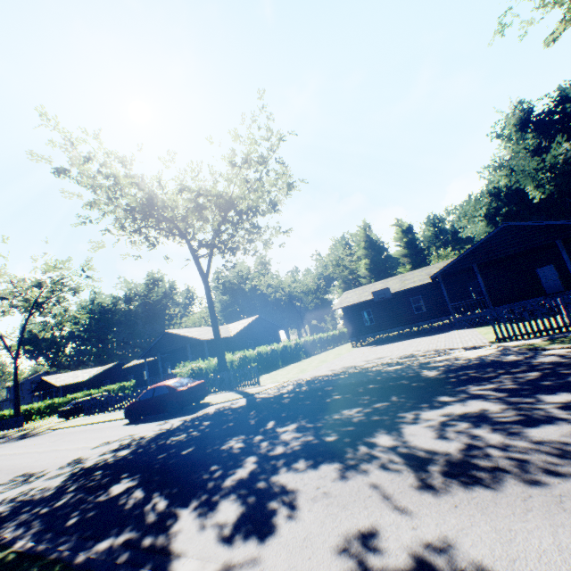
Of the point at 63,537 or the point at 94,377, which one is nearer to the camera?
the point at 63,537

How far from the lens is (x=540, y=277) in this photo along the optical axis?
23500 mm

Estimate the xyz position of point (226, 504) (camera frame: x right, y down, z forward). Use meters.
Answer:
(-0.87, 3.23, 4.21)

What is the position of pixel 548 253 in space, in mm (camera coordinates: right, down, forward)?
(21484, -2590, 23344)

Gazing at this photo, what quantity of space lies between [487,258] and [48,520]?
25868 mm

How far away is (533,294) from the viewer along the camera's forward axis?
77.5 ft

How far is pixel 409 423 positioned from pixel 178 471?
192 inches

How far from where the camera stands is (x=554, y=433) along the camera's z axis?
394 cm

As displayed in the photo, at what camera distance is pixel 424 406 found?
249 inches

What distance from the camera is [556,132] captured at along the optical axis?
33.7m

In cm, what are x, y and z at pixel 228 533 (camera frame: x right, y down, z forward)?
(-69, 304, 349)

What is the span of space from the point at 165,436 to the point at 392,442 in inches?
312

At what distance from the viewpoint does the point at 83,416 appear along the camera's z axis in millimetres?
27828

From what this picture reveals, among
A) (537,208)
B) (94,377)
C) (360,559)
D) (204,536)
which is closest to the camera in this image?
(360,559)

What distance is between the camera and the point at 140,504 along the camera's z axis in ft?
16.1

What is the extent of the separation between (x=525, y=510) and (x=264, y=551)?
2.61 metres

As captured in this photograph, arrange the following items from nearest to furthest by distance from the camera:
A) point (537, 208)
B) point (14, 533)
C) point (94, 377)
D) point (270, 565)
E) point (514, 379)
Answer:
1. point (270, 565)
2. point (14, 533)
3. point (514, 379)
4. point (537, 208)
5. point (94, 377)

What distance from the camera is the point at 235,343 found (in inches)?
1340

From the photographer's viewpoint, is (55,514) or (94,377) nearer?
(55,514)

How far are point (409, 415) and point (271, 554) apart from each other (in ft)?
13.5

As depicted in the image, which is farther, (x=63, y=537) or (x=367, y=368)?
(x=367, y=368)

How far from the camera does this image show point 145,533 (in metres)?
3.97

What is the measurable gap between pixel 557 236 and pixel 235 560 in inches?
1016
